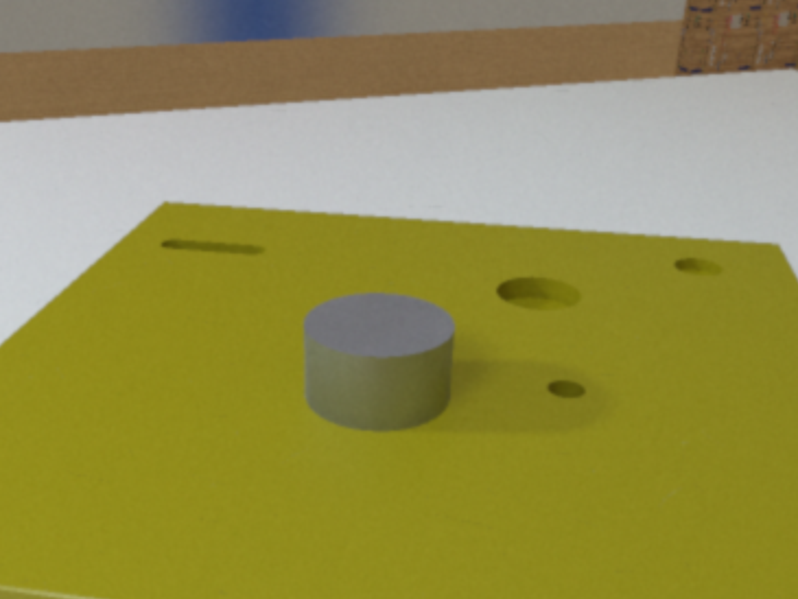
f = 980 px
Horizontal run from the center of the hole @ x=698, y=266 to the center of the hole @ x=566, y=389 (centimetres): 10.0
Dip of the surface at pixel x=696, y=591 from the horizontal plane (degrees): 0
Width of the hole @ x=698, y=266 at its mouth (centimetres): 1.5
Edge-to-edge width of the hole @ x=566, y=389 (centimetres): 0.9
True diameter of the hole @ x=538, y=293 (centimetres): 2.5
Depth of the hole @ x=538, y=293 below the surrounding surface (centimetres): 0.7
